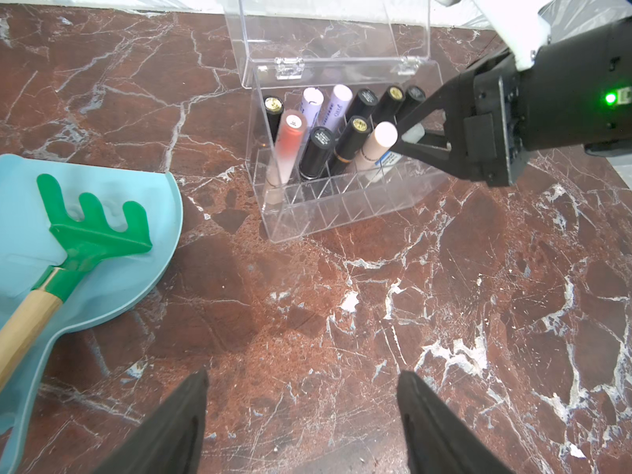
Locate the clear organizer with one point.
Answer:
(333, 213)

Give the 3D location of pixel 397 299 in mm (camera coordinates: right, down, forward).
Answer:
(78, 57, 264)

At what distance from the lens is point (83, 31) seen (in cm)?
26.3

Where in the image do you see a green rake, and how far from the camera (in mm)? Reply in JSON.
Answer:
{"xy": [95, 230], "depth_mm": 187}

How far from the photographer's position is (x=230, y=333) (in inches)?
8.09

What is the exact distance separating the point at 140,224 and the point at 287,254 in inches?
4.67

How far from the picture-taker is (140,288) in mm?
192

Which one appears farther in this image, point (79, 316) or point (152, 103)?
point (152, 103)

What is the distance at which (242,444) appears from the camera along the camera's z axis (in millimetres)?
184

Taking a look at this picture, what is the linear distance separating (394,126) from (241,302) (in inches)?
7.58

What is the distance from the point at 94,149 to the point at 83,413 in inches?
7.67

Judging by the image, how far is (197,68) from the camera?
291mm

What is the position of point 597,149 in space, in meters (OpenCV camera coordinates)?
(0.166, -0.049, 0.167)

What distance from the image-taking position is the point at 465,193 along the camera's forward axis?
0.351 meters

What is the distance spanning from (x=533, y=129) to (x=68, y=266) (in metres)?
0.308

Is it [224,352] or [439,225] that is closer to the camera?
[224,352]

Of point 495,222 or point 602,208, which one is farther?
point 602,208

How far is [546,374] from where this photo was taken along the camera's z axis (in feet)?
0.936

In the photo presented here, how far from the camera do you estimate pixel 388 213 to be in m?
0.300
